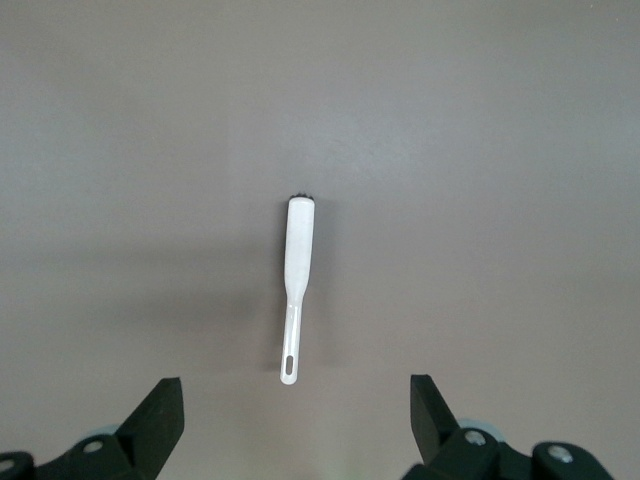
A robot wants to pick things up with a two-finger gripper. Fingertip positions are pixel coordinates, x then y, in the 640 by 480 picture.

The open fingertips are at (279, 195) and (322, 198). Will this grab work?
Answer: No

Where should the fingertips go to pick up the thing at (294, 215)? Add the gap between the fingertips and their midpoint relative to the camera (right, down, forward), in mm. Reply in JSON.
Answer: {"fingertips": [[278, 283], [312, 285]], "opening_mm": 54, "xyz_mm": [-43, 69, 618]}

